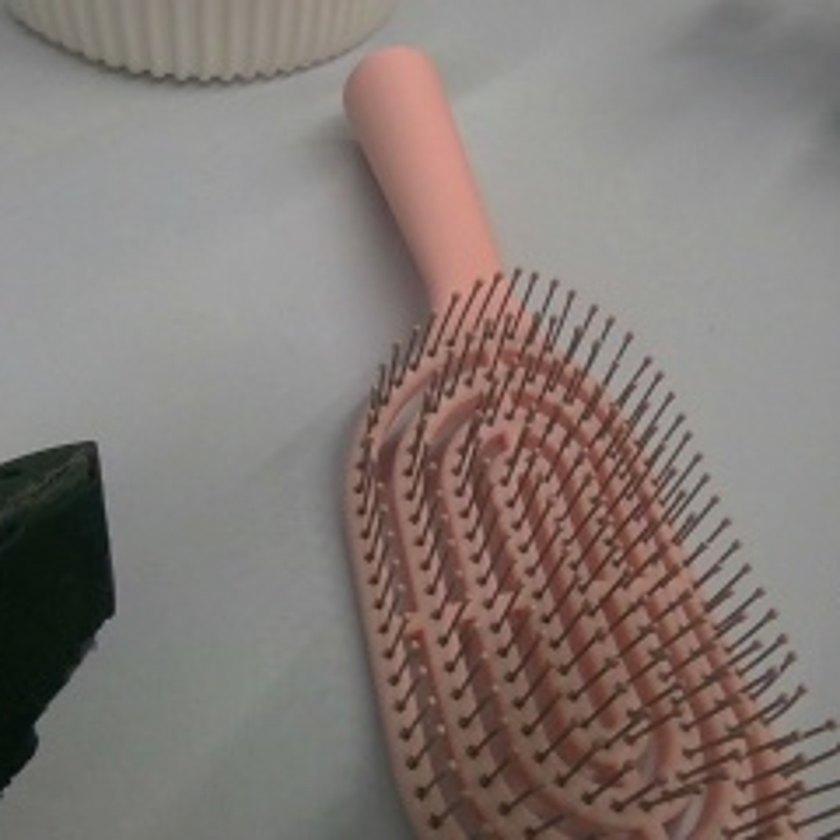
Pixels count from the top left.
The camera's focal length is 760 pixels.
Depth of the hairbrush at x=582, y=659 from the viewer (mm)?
About 142 mm
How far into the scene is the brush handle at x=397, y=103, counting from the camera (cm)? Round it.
About 21 cm
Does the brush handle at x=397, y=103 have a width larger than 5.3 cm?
No
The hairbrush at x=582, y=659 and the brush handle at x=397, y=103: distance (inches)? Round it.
About 6 in
